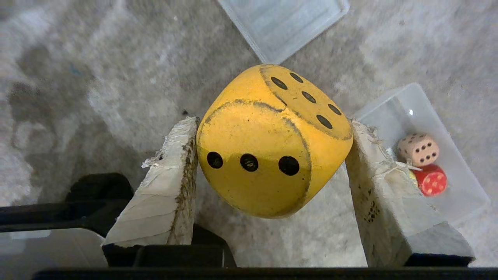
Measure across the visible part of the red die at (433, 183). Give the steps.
Actual size ≈ 5.4 cm
Endpoints: (427, 166), (437, 194)
Apparent size = √((437 - 427)² + (194 - 166)²) = 30 px
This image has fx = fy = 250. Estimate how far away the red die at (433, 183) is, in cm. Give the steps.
Depth = focal length × actual size / apparent size = 250 × 5.4 / 30 = 45.0 cm
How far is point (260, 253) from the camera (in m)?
0.554
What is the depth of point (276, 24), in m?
0.458
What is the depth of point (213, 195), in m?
0.532
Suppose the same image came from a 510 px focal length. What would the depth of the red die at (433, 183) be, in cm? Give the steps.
Depth = focal length × actual size / apparent size = 510 × 5.4 / 30 = 91.8 cm
